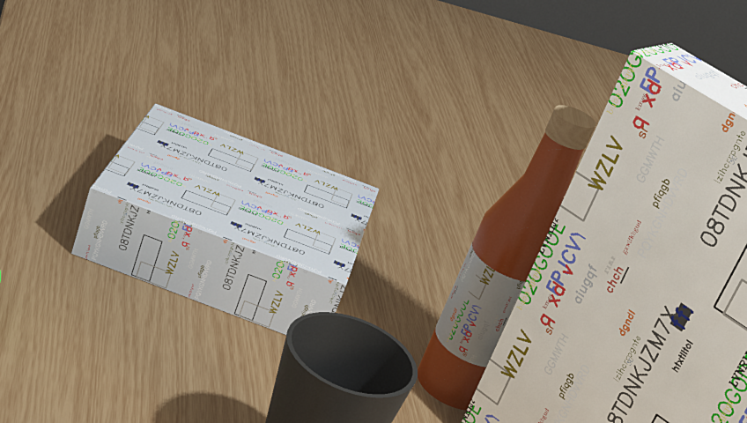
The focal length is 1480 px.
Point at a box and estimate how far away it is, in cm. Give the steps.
Location: (225, 221)
Edge pixels: (102, 174), (350, 268)
Size in the image = √((350 - 102)² + (268 - 174)²) = 265 px
Physical size ≈ 19.2 cm
Depth = focal length · physical size / size in the image = 1480 · 19.2 / 265 = 107.2 cm
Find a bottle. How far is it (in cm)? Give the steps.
Location: (501, 263)
Edge pixels: (436, 398), (569, 107)
Size in the image = √((569 - 436)² + (398 - 107)²) = 320 px
Physical size ≈ 23.5 cm
Depth = focal length · physical size / size in the image = 1480 · 23.5 / 320 = 108.7 cm
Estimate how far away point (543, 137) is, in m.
1.002
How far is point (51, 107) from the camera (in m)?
1.259
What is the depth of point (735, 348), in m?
0.898
